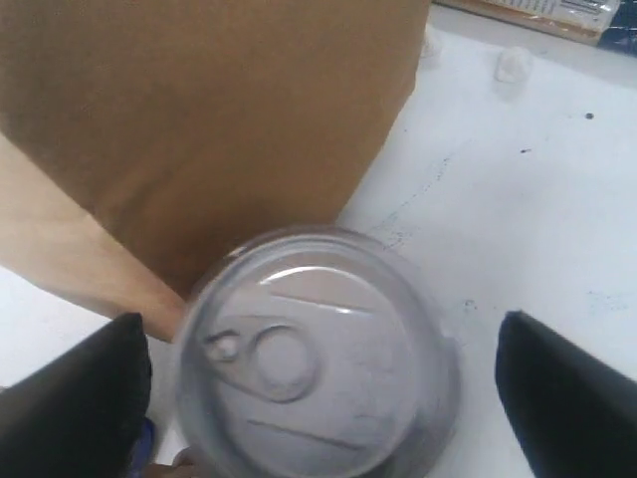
For the TCP to aim directly at the pull-tab lid seen at (314,359), the required in-plane correction is 0.2 cm left and 0.5 cm down.
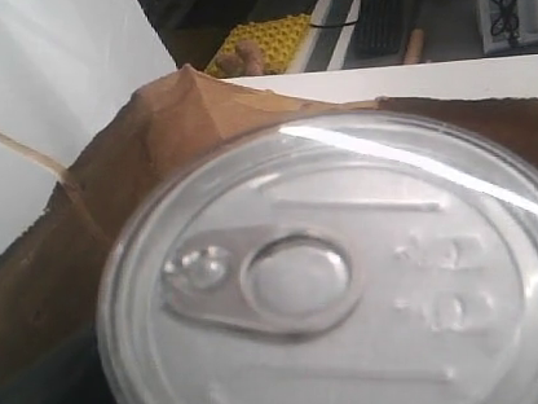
For the TCP to aim directly at the pull-tab lid seen at (355,285), the required in-plane correction is 0.0 cm left and 2.6 cm up.
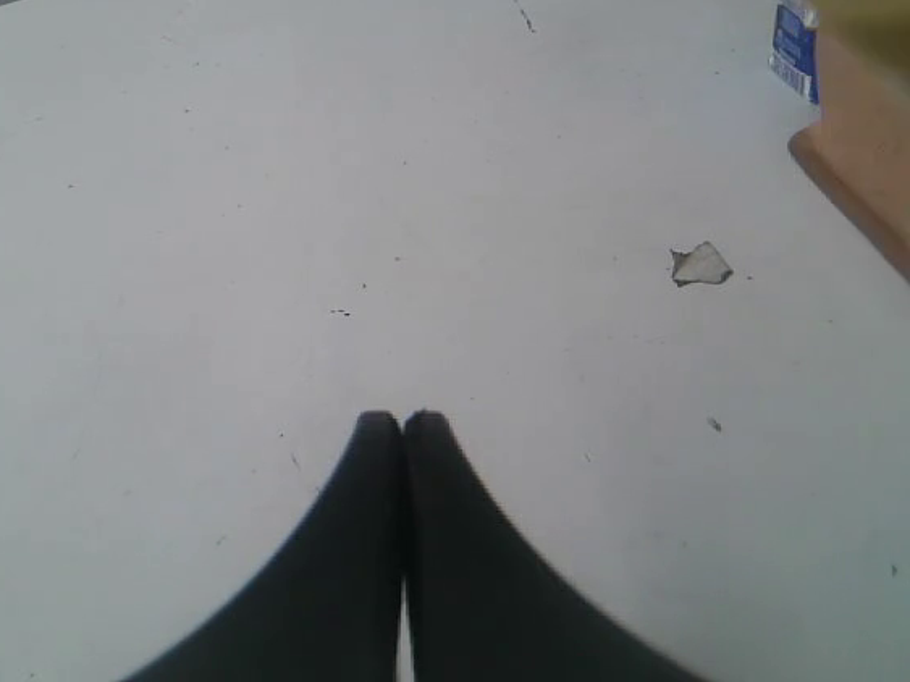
For the TCP to aim directly at the white-blue label seen at (796,42), the required in-plane correction is 16.8 cm right and 3.9 cm up.
